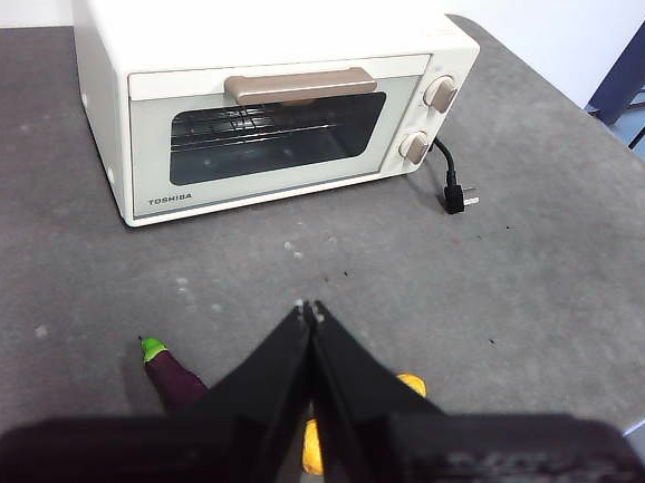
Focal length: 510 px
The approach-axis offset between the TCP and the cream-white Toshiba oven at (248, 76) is 32.3 centimeters.
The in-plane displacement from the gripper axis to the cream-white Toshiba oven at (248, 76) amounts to 5.1 centimeters left and 3.3 centimeters up.
